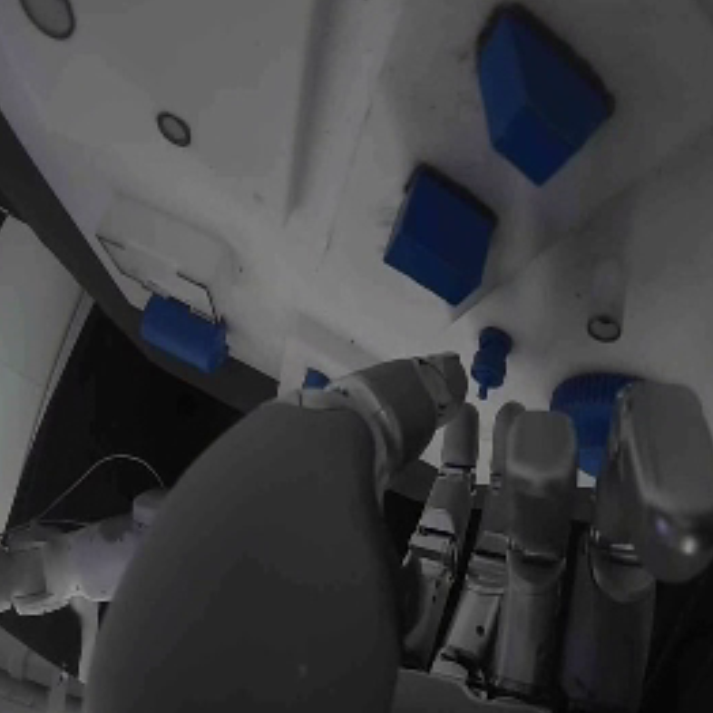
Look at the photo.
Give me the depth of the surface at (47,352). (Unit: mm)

1319

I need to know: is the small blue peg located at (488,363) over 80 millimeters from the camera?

yes

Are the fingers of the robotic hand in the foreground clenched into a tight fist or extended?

The fingers are extended rather than clenched into a tight fist.

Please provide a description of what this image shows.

A grey robotic hand reaches over a pale work surface on which several blue objects of various shapes are placed, with part of another robotic device visible at the lower left.

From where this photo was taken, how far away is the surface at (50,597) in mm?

384

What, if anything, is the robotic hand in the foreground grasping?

Nothing appears to be grasped.

